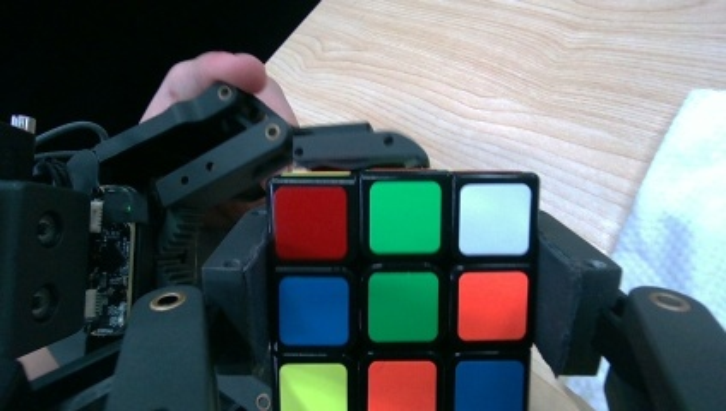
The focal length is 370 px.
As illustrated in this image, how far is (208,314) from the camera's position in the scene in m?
0.07

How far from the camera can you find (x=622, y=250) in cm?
16.6

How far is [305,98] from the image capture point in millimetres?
373

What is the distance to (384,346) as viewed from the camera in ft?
0.27

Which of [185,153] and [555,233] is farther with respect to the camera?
[185,153]

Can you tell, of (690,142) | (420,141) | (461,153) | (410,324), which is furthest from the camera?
(420,141)

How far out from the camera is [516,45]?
0.843ft

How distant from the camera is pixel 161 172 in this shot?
0.13m

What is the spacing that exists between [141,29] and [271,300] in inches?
33.22

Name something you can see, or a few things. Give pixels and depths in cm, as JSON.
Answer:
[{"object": "cube", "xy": [403, 300], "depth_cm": 8.1}]

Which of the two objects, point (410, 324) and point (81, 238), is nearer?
point (410, 324)

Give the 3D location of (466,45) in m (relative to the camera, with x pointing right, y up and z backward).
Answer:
(0.080, 0.123, -0.284)

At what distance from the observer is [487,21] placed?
0.28 metres

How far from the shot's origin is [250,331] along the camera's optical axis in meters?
0.07

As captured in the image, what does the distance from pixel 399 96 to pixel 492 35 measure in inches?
3.17

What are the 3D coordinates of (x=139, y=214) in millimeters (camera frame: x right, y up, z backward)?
(-70, -3, -117)

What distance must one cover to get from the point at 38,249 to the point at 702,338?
145 mm
